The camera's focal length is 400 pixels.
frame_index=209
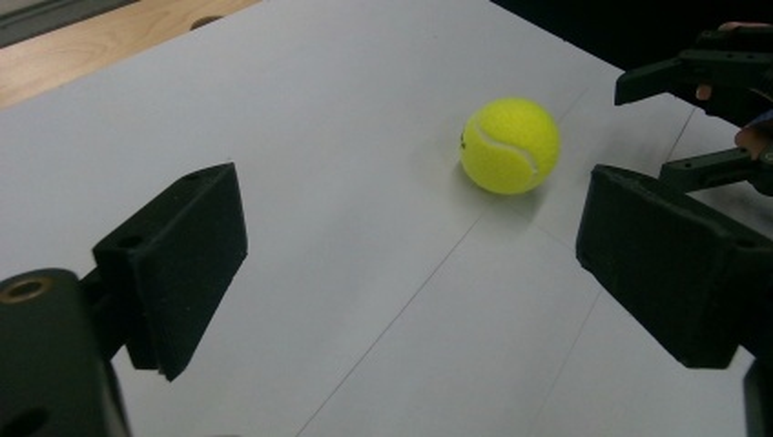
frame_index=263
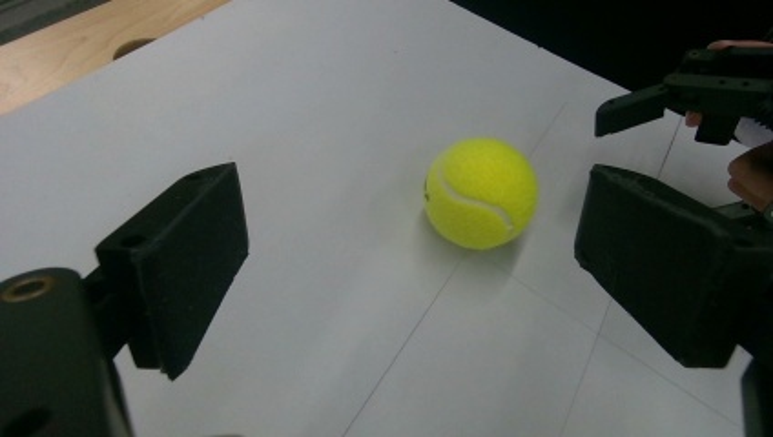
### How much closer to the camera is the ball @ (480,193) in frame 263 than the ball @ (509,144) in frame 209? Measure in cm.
3.8 cm

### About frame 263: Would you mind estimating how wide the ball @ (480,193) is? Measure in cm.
6.2 cm

